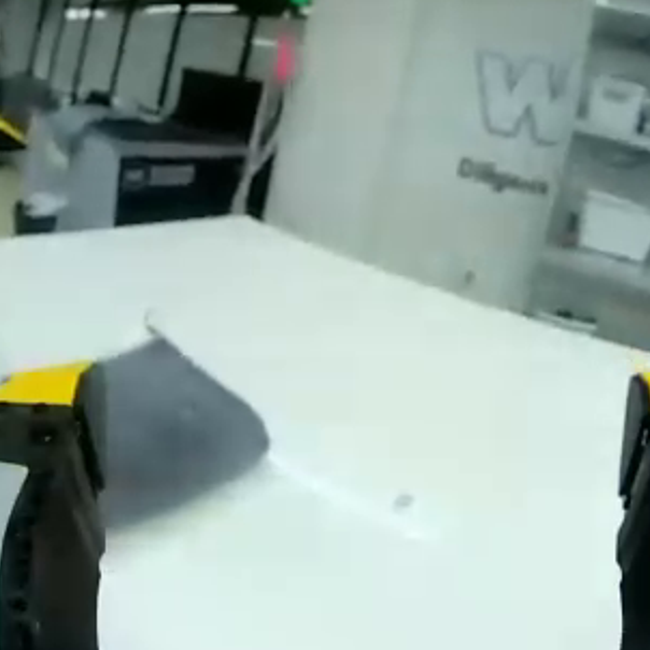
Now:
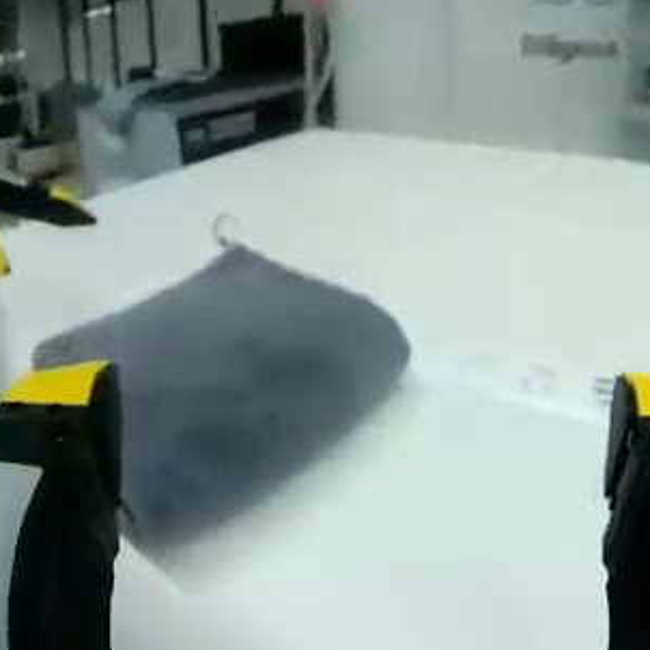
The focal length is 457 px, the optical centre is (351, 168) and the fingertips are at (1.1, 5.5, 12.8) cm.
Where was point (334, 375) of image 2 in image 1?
[213, 451]
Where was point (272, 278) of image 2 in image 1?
[182, 369]
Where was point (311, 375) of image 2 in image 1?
[194, 448]
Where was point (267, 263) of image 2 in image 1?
[181, 357]
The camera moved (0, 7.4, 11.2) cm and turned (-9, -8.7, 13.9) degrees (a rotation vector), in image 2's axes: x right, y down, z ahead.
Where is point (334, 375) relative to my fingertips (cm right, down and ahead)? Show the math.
In image 1: (213, 451)
Lens distortion: too large to triangulate
Depth ≈ 21.4 cm
Right of the camera ≈ -0.8 cm
Down from the camera ≈ 10.5 cm
From the fingertips = (right, down, depth) - fingertips = (-0.8, 10.5, 21.4) - (1.1, 5.5, 12.8) = (-1.9, 5.0, 8.6) cm
Would closing now pinch that exact spot? no
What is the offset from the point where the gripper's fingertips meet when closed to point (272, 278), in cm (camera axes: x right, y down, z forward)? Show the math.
In image 1: (182, 369)
Lens distortion: too large to triangulate
Depth ≈ 29.3 cm
Right of the camera ≈ -5.2 cm
Down from the camera ≈ 7.3 cm
From the fingertips = (right, down, depth) - fingertips = (-5.2, 7.3, 29.3) - (1.1, 5.5, 12.8) = (-6.3, 1.8, 16.5) cm
Would closing now pinch that exact spot? no
